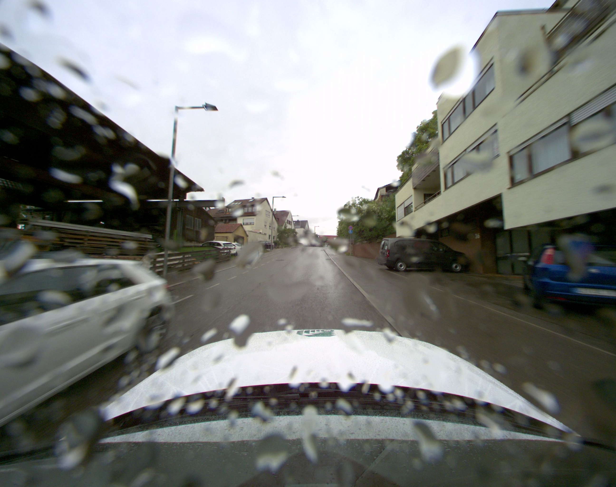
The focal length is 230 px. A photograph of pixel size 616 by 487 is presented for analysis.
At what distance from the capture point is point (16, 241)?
1030 cm

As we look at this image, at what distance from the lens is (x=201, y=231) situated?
24.6m

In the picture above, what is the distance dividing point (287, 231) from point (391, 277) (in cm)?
4844

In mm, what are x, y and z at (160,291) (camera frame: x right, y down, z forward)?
(-2351, 748, 3564)

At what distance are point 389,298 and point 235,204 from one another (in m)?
50.8

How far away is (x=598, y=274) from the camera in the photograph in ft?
14.5

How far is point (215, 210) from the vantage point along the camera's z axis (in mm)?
54689

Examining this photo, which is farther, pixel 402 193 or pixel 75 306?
pixel 402 193

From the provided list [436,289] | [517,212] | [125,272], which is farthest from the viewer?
[517,212]

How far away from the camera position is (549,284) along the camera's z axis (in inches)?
189

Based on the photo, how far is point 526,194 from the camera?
719 centimetres

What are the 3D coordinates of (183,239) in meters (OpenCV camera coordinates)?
(-12.26, -0.23, 21.97)

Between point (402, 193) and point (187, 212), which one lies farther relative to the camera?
point (187, 212)

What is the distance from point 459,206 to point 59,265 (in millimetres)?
13028

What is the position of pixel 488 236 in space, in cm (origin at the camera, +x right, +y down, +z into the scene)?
(915, -30, 1200)

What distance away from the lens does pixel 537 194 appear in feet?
22.3

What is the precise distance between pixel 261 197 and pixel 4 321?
53556 mm

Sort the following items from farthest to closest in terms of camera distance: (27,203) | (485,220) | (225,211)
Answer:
(225,211), (27,203), (485,220)

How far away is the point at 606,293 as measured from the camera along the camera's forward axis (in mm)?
4311

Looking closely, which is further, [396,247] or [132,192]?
[132,192]

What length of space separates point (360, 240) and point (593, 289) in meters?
21.2

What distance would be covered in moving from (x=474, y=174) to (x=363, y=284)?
22.6 ft

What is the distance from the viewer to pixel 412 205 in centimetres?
1749
